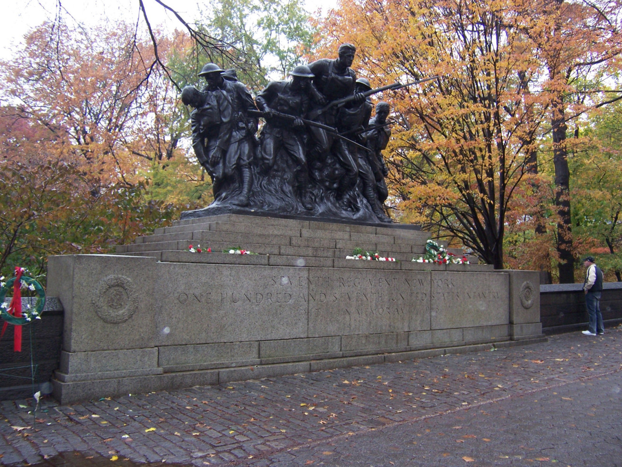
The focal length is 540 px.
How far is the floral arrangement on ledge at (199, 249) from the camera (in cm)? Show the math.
Edge pixels: (188, 248), (211, 249)
Physical size ≈ 33.4 cm
Apparent size = sqrt((211 - 188)^2 + (249 - 248)^2) = 23 px
Depth = focal length * physical size / apparent size = 540 * 33.4 / 23 = 784.2 cm
